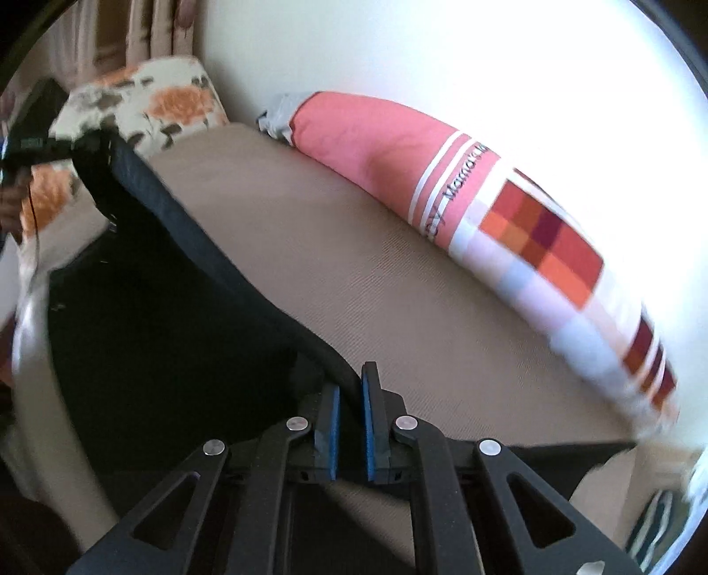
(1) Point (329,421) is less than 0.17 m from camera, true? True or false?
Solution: true
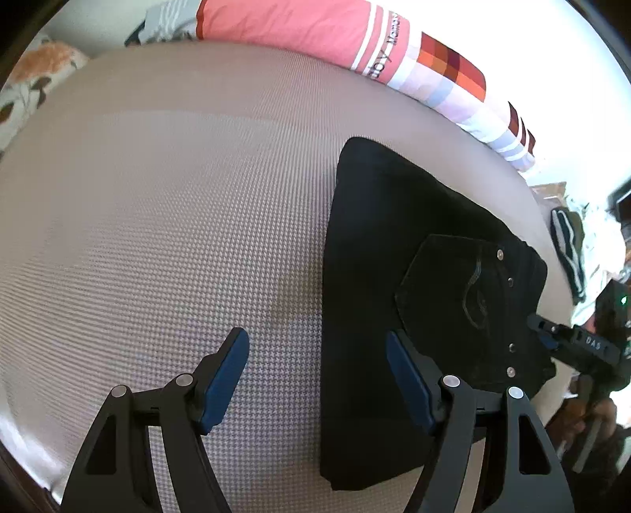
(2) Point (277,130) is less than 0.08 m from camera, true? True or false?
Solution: false
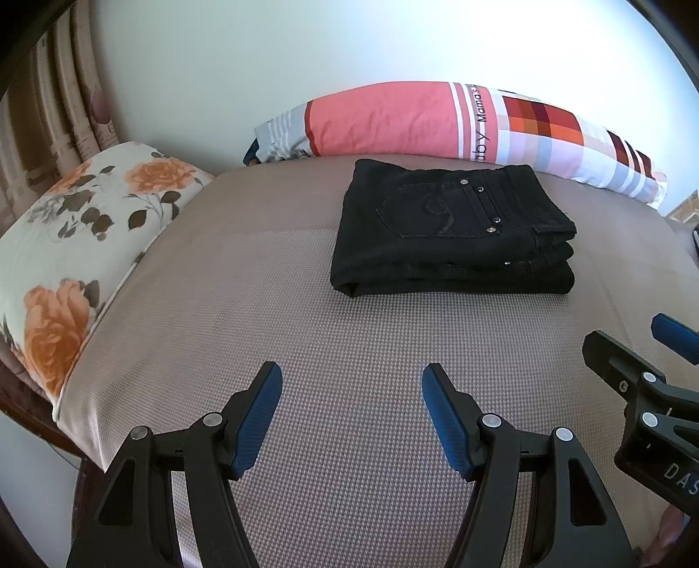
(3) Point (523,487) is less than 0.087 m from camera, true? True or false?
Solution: false
